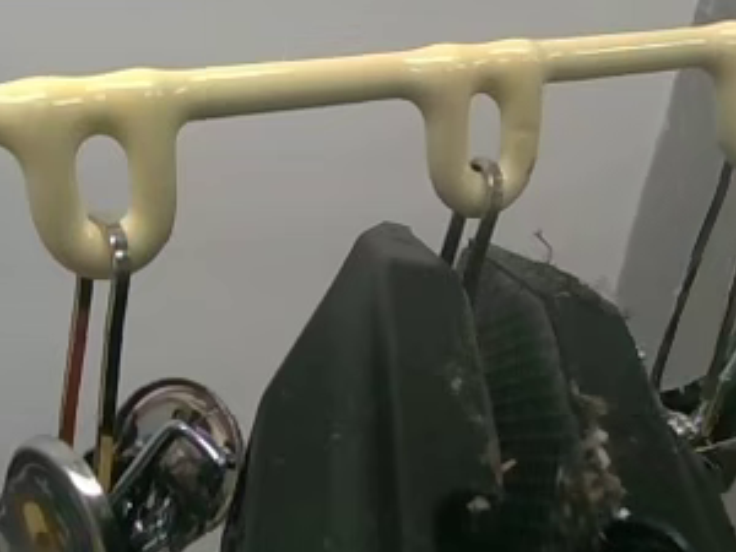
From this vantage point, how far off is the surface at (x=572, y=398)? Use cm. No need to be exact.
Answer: 7 cm from the camera.
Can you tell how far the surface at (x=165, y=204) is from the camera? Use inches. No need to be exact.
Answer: Approximately 4 in.
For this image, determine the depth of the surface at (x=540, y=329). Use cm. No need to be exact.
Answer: Around 8 cm.
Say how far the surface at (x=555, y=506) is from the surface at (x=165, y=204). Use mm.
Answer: roughly 60 mm
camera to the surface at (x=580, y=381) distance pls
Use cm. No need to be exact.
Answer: It's 7 cm away.
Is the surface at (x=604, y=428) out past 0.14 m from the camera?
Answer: no
